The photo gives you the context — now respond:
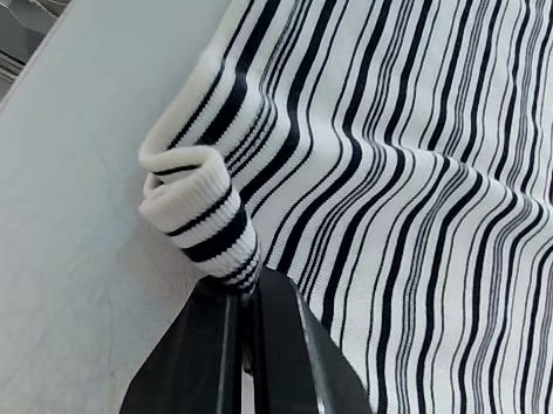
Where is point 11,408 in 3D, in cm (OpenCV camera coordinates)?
(-6.4, 4.8, 7.6)

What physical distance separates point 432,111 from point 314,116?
59 mm

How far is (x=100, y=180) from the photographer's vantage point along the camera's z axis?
0.090 meters

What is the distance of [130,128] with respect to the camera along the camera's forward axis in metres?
0.093

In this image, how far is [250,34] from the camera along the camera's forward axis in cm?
11.0

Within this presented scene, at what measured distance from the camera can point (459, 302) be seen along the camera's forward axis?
14.0 cm

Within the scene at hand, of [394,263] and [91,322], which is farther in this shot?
[394,263]

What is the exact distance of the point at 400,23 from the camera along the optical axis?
147 mm

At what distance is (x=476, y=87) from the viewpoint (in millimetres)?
165

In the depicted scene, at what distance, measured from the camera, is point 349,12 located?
0.133 metres

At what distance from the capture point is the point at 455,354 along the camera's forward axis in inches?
5.31

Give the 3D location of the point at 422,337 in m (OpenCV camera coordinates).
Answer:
(0.053, 0.048, 0.129)

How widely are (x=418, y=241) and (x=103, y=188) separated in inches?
4.25

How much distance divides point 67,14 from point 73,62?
0.013 metres

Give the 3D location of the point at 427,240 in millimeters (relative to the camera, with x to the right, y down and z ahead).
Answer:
(56, 13, 137)

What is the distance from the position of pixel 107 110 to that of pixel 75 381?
0.070m

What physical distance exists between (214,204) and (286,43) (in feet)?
0.221

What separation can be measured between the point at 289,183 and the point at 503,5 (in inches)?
5.96

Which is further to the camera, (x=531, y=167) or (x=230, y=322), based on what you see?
(x=531, y=167)

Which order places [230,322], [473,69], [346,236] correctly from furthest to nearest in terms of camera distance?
1. [473,69]
2. [346,236]
3. [230,322]

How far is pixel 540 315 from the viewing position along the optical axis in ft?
0.533

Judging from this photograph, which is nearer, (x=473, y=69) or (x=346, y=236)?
(x=346, y=236)

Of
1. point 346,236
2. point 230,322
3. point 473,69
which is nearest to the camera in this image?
point 230,322
